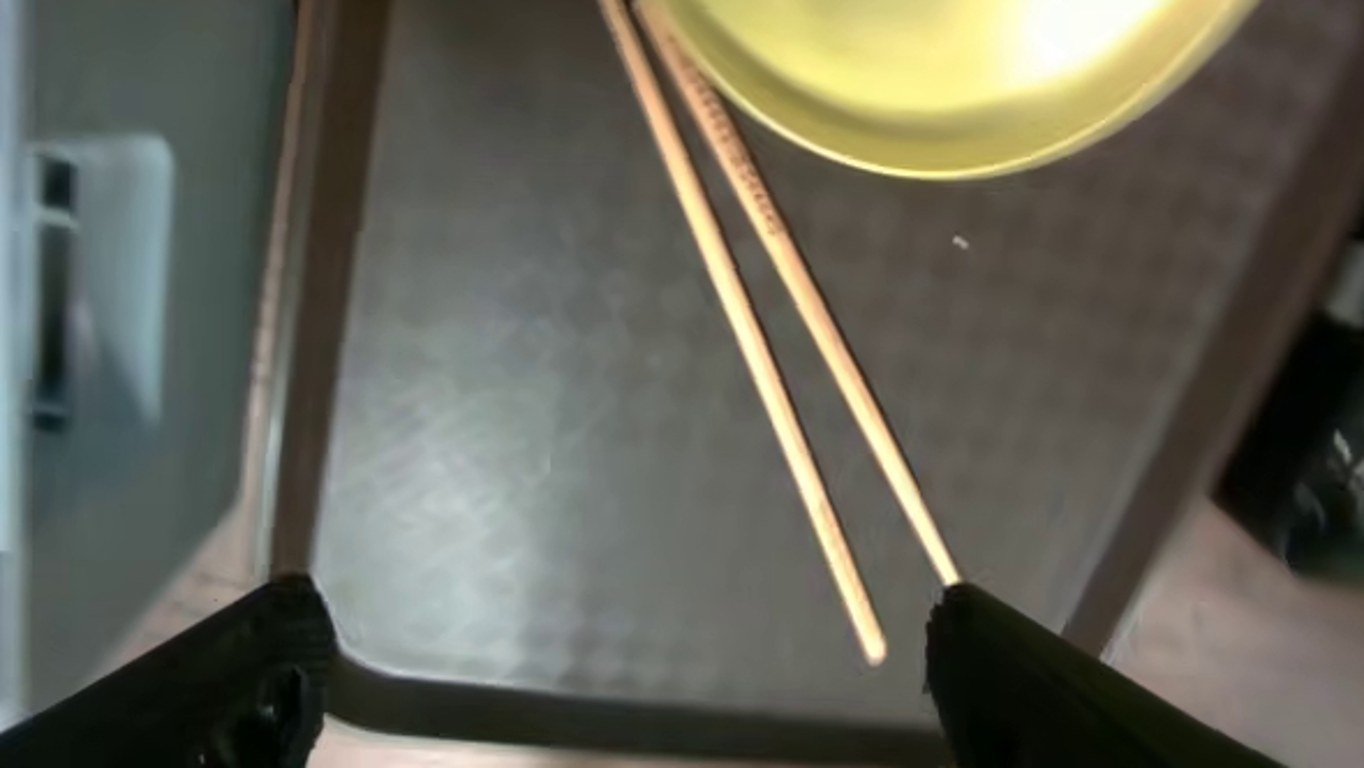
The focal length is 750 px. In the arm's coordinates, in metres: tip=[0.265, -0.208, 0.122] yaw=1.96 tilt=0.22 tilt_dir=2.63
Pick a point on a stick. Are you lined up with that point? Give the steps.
Stick: at (616, 15)
Going straight down, the gripper lands at: (550, 326)
Gap right in the image ≈ 0.019 m
Gap up in the image ≈ 0.083 m
Image right, in the arm's axes = (cos(yaw), sin(yaw)) = (cos(1.96), sin(1.96)) = (-0.379, 0.925)
Image up, in the arm's axes = (-sin(yaw), cos(yaw)) = (-0.925, -0.379)
Move = gap right × image right + gap up × image up = 0.019 × (-0.379, 0.925) + 0.083 × (-0.925, -0.379) = (-0.084, -0.014) m
Target = tip + move = (0.265, -0.208) + (-0.084, -0.014) = (0.181, -0.222) m
Distance to move = √((-0.084)² + (-0.014)²) = 0.085 m
Lined up (within 0.02 m)? 0.085 ≥ 0.02, so no
